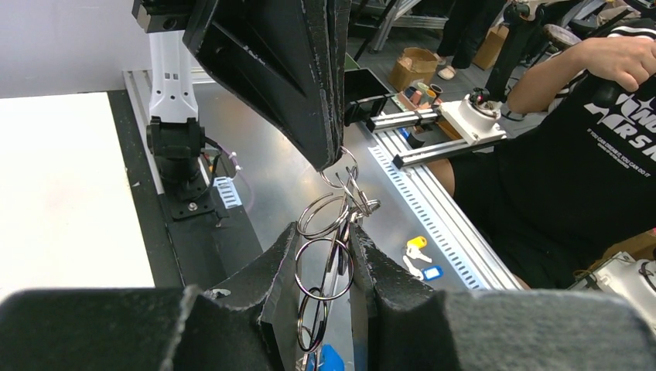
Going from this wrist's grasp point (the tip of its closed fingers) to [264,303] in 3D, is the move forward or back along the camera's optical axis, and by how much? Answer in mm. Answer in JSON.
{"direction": "back", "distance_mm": 84}

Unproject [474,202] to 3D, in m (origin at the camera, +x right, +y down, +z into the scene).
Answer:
(0.404, 0.037, 0.947)

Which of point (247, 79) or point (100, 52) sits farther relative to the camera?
point (100, 52)

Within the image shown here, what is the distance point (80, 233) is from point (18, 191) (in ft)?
0.397

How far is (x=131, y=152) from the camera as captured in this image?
60.5 cm

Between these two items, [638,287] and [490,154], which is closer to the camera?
[638,287]

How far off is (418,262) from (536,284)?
0.356 m

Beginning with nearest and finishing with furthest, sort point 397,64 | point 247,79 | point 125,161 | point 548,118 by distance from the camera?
point 247,79 < point 125,161 < point 548,118 < point 397,64

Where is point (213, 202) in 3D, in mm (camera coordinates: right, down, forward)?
(-207, 24, 584)

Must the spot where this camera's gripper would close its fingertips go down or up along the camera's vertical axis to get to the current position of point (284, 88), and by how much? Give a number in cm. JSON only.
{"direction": "up", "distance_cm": 6.4}

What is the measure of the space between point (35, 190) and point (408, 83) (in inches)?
96.97

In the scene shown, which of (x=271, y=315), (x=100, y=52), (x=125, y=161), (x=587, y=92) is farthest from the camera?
(x=587, y=92)

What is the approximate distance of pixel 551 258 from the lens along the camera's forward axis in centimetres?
83.3

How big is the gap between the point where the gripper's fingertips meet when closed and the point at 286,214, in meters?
0.478

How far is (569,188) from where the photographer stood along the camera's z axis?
2.642 ft

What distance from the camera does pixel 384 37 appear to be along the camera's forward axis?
268.6 cm

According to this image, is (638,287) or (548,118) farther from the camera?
(548,118)

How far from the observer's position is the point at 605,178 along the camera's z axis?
0.747 metres

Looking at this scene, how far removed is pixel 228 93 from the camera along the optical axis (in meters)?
0.774

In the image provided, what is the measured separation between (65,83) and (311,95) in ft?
2.531

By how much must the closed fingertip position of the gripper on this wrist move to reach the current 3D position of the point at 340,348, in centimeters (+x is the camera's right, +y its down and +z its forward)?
(1.5, 22.1, 35.1)

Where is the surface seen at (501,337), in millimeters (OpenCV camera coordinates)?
(16, 14, 31)

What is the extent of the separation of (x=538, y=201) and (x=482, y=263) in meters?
0.315

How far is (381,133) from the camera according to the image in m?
0.856

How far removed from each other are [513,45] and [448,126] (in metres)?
0.249

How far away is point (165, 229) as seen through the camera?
53.6 centimetres

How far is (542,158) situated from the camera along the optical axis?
859mm
